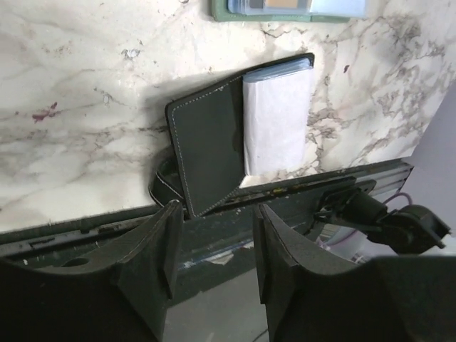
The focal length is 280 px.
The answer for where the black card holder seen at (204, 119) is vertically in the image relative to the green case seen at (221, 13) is down.
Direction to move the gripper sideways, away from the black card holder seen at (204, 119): right.
